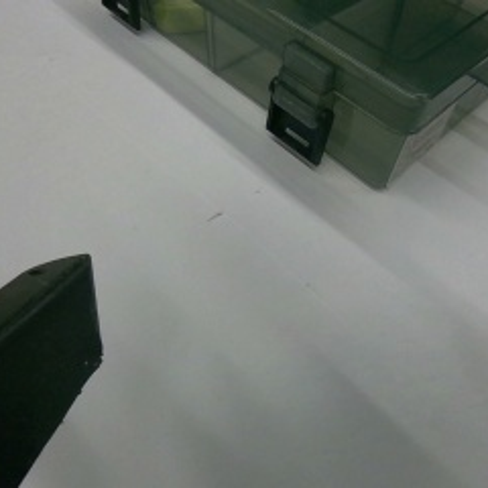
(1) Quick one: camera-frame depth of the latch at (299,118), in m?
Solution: 0.157 metres
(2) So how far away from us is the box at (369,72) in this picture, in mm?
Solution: 136 millimetres
